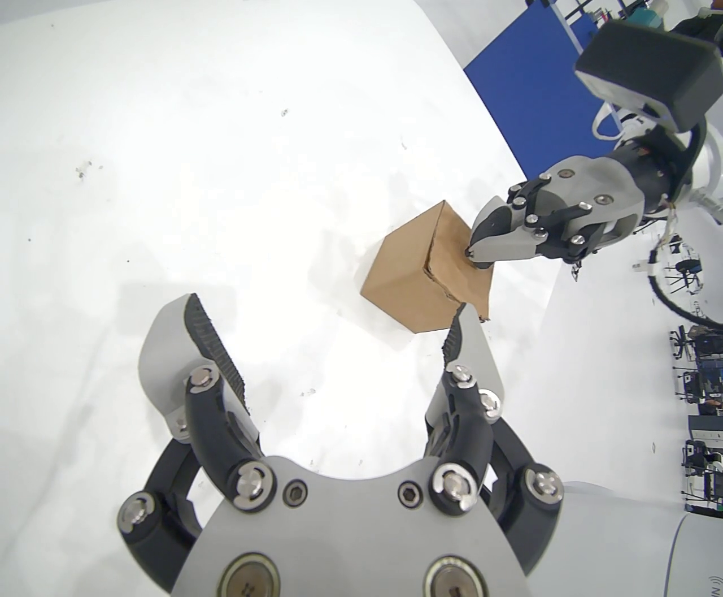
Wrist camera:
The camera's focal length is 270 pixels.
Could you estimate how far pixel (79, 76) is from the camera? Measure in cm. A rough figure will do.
17cm
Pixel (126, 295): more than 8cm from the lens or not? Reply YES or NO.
YES
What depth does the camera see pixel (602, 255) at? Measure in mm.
3010mm
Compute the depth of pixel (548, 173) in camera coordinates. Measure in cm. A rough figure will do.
21cm
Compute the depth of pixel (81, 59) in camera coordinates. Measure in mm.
170mm
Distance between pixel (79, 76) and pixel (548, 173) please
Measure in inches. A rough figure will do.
14in
